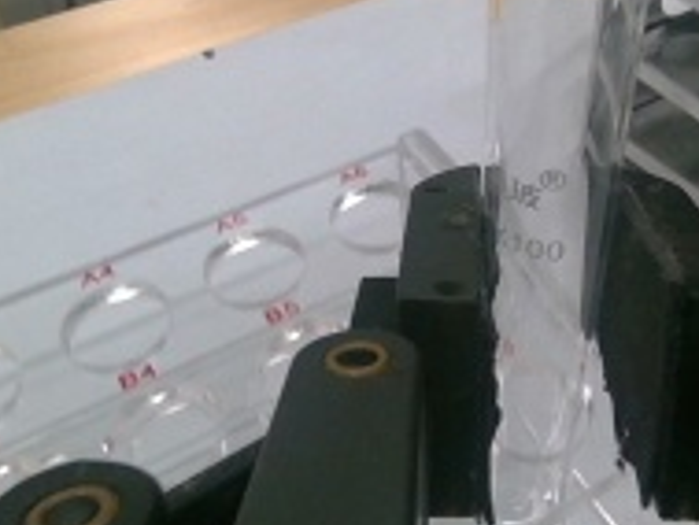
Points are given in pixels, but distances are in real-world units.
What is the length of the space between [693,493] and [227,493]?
47 millimetres

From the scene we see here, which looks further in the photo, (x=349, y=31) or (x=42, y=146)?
(x=349, y=31)

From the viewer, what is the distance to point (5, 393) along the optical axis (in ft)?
0.425

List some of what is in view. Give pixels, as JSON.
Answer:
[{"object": "transparent plastic rack", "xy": [46, 393]}, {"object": "upright clear glass test tube", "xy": [564, 153]}]

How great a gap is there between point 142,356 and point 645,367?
8.1cm

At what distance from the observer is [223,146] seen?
0.914 feet

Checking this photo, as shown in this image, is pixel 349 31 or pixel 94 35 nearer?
pixel 349 31

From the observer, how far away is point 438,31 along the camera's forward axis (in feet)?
1.041

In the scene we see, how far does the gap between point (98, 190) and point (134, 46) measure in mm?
121

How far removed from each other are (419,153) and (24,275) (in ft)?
0.469

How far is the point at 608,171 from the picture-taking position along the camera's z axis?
0.081m

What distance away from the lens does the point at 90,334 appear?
13.6cm

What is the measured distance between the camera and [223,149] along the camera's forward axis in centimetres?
27.8

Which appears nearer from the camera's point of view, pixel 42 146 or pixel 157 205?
pixel 157 205

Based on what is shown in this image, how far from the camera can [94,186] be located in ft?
0.887

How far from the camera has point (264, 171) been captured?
26.8 cm

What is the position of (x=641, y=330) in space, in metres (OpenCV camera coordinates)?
(0.031, 0.007, 0.081)

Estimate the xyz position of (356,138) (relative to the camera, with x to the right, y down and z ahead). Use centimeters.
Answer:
(0.3, -4.2, 27.5)
